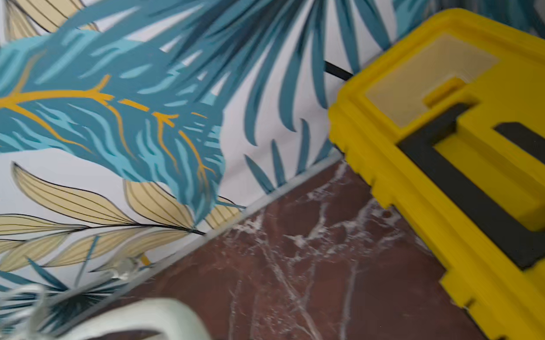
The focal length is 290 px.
Question: Say how far the spot at pixel [493, 280] is from the spot at pixel [12, 26]. [inches] Number only.
Answer: 20.2

Question: What distance separates the spot at pixel [425, 12] from the camera in inches? Number only.
Answer: 17.9

Question: In this picture, how far from the camera is the spot at pixel [12, 26] in inches? Number only.
Answer: 12.1

Question: For this image, determine the depth of the spot at pixel [220, 82]. [inches] Number only.
Answer: 16.9

